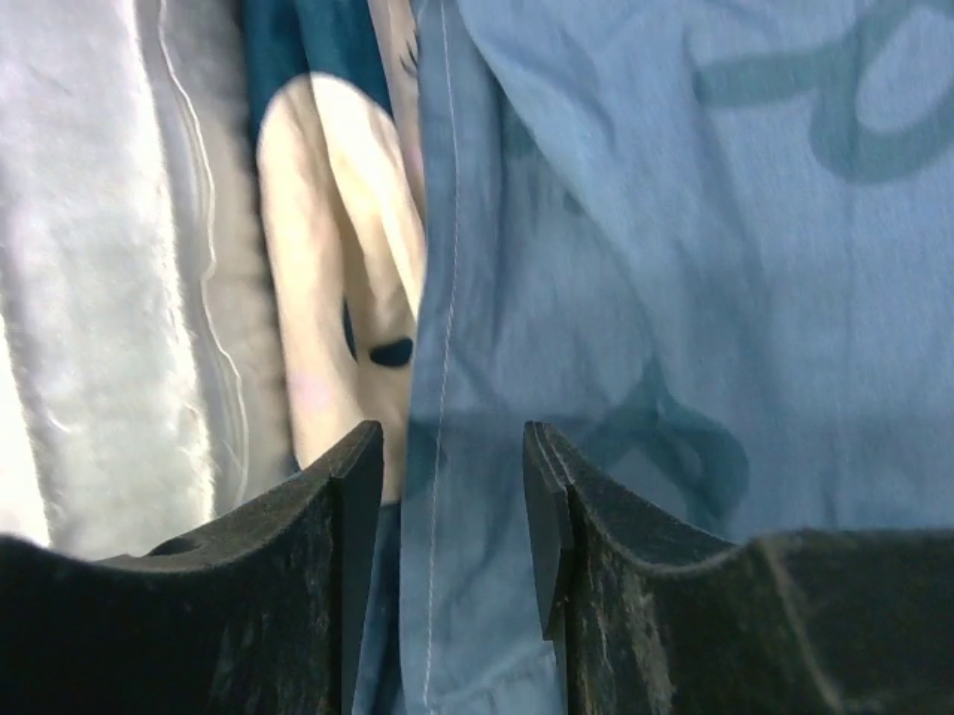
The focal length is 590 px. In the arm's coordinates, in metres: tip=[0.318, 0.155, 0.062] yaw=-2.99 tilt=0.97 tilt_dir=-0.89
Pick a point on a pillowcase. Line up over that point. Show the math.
Pillowcase: at (433, 373)
Where the gripper would land: (457, 430)
Gap right in the image ≈ -0.004 m
Gap up in the image ≈ 0.015 m
Image right, in the arm's axes = (cos(yaw), sin(yaw)) = (cos(-2.99), sin(-2.99)) = (-0.989, -0.151)
Image up, in the arm's axes = (-sin(yaw), cos(yaw)) = (0.151, -0.989)
Move = gap right × image right + gap up × image up = -0.004 × (-0.989, -0.151) + 0.015 × (0.151, -0.989) = (0.006, -0.014) m
Goal = tip + move = (0.318, 0.155) + (0.006, -0.014) = (0.324, 0.141) m
Distance to move = √(0.006² + (-0.014)²) = 0.015 m
Lined up before the move (within 0.02 m)? 0.015 < 0.02, so yes
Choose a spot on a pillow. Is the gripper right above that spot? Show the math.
Pillow: at (90, 268)
Where the gripper would land: (457, 430)
Gap right in the image ≈ -0.049 m
Gap up in the image ≈ 0.040 m
Image right, in the arm's axes = (cos(yaw), sin(yaw)) = (cos(-2.99), sin(-2.99)) = (-0.989, -0.151)
Image up, in the arm's axes = (-sin(yaw), cos(yaw)) = (0.151, -0.989)
Move = gap right × image right + gap up × image up = -0.049 × (-0.989, -0.151) + 0.040 × (0.151, -0.989) = (0.055, -0.032) m
Goal = tip + move = (0.318, 0.155) + (0.055, -0.032) = (0.373, 0.123) m
Distance to move = √(0.055² + (-0.032)²) = 0.064 m
Lined up (within 0.02 m)? 0.064 ≥ 0.02, so no
